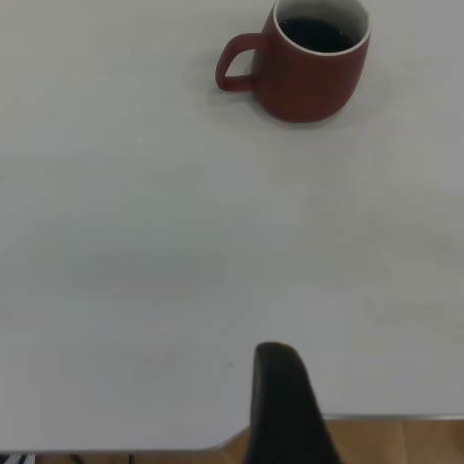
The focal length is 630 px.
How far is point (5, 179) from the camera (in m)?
0.553
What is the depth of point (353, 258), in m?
0.516
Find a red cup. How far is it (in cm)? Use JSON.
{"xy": [306, 55], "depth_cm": 49.6}
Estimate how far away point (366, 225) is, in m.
0.529
